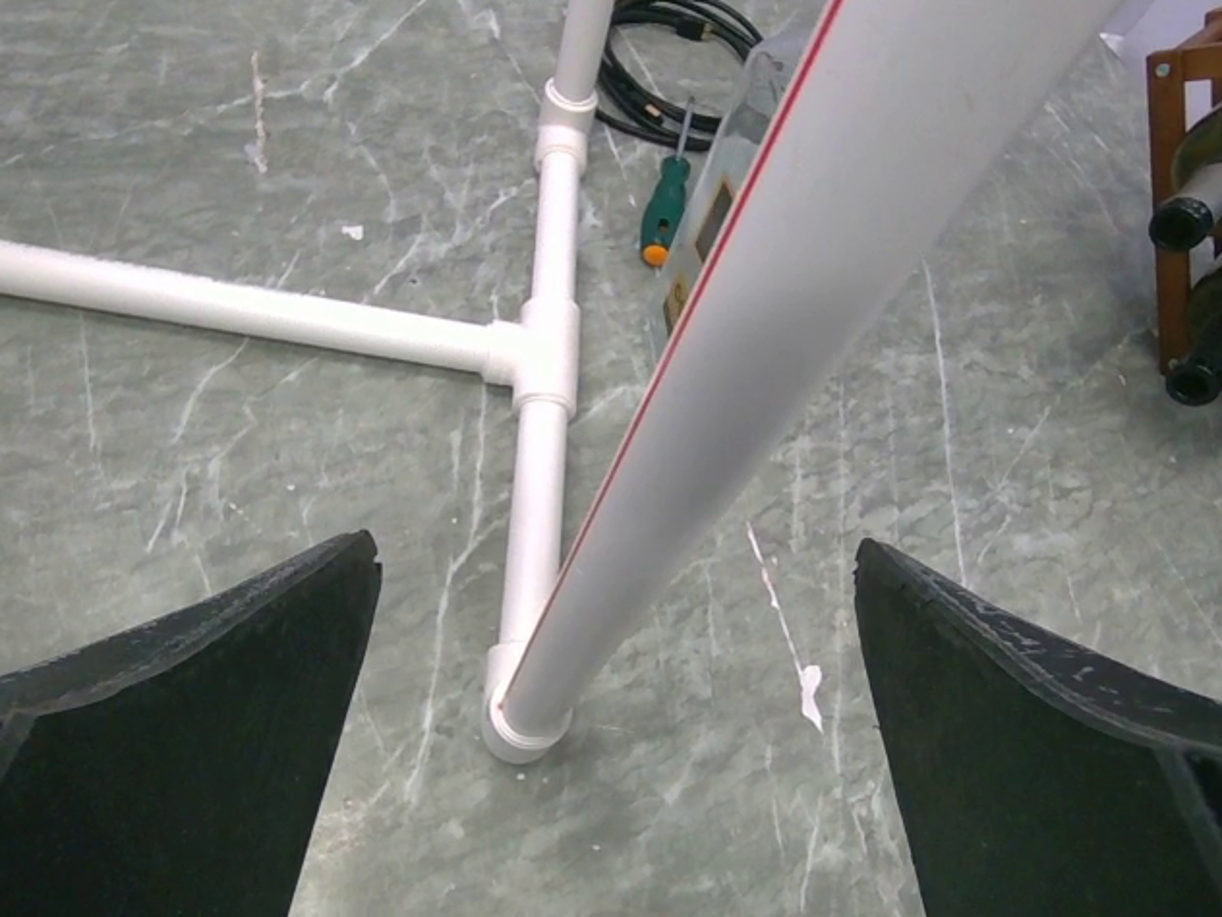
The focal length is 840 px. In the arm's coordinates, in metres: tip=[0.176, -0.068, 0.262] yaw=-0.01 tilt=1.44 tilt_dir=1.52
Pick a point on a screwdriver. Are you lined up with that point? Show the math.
Screwdriver: at (652, 250)
Going straight down, the gripper lands at: (467, 793)
Error right in the picture: about 0.075 m
Error up in the picture: about 0.319 m
Picture right, in the arm's axes = (cos(yaw), sin(yaw)) = (cos(-0.01), sin(-0.01)) = (1.000, -0.010)
Picture up, in the arm's axes = (-sin(yaw), cos(yaw)) = (0.010, 1.000)
Move = error right * picture right + error up * picture up = 0.075 * (1.000, -0.010) + 0.319 * (0.010, 1.000) = (0.078, 0.318) m
Goal = tip + move = (0.176, -0.068) + (0.078, 0.318) = (0.254, 0.250) m
Length of the move = sqrt(0.078^2 + 0.318^2) = 0.327 m
Lined up (within 0.02 m)? 0.327 >= 0.02, so no
